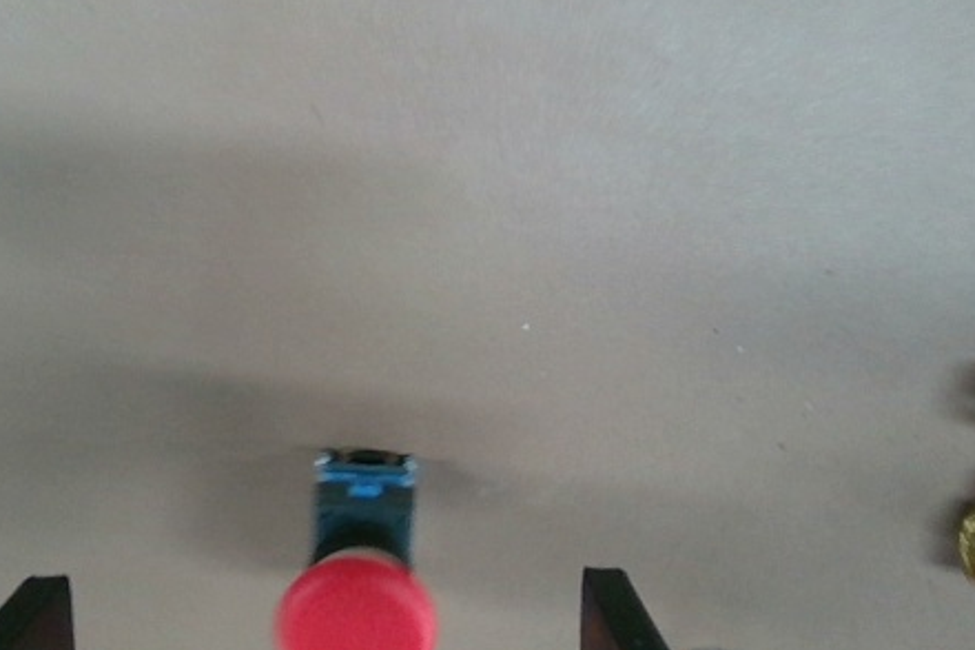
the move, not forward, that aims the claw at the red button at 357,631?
right by 4 mm, down by 28 mm

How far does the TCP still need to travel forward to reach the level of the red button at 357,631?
38 mm

